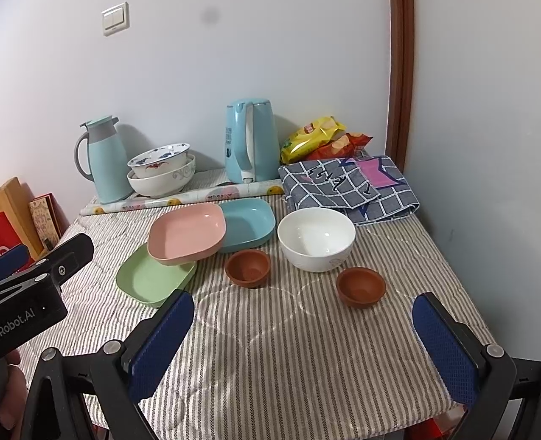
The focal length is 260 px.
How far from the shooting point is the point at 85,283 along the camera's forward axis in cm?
42.4

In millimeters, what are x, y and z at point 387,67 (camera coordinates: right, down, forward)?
(329, -449, 614)

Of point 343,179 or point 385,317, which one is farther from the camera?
point 343,179

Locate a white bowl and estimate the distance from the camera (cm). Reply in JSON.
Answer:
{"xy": [316, 238], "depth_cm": 44.2}

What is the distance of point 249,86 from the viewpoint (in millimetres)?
649

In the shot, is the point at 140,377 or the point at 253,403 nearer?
the point at 140,377

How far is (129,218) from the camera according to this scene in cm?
59.5

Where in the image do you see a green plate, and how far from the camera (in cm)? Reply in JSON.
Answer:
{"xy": [154, 277], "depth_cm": 42.3}

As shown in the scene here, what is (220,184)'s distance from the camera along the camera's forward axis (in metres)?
0.68

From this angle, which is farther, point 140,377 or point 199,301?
point 199,301

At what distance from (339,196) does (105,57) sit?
2.540 ft

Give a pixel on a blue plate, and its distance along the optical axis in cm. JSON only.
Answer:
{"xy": [247, 222], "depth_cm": 52.5}

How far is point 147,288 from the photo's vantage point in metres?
0.41

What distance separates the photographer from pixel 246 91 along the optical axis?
0.66 m

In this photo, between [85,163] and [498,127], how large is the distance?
112.7 cm

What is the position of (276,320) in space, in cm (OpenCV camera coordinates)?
(0.6, 13.7, 34.1)

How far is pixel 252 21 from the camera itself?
21.46 inches

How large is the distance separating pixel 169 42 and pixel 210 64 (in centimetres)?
14.3

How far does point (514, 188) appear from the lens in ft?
0.99

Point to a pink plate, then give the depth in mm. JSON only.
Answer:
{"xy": [188, 235], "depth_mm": 461}

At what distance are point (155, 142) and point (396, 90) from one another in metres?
0.73
